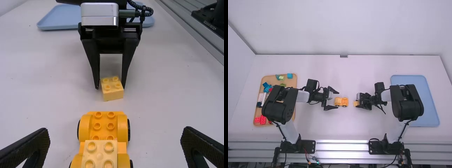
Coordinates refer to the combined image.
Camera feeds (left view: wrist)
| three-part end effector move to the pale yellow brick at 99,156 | Left 0.6 inches, down 1.5 inches and forward 0.5 inches. |
